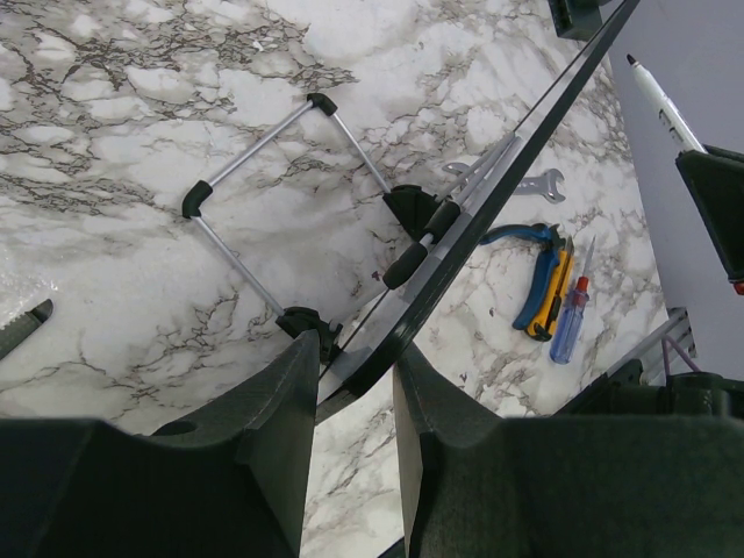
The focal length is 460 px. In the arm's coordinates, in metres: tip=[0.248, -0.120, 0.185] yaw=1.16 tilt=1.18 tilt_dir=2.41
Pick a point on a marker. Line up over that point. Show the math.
Marker: at (670, 115)
Spot straight below the gripper: (197, 359)
Offset right in the picture ≈ 0.205 m
Offset up in the picture ≈ 0.141 m
Picture right, in the arm's axes = (cos(yaw), sin(yaw)) = (cos(1.16), sin(1.16)) = (0.399, 0.917)
Picture up, in the arm's axes = (-sin(yaw), cos(yaw)) = (-0.917, 0.399)
Move = offset right × picture right + offset up × picture up = 0.205 × (0.399, 0.917) + 0.141 × (-0.917, 0.399) = (-0.048, 0.244) m
Target = tip + move = (0.248, -0.120) + (-0.048, 0.244) = (0.200, 0.124) m
Length of the move = √((-0.048)² + 0.244²) = 0.249 m
Lined up already (within 0.02 m)? 0.249 ≥ 0.02, so no
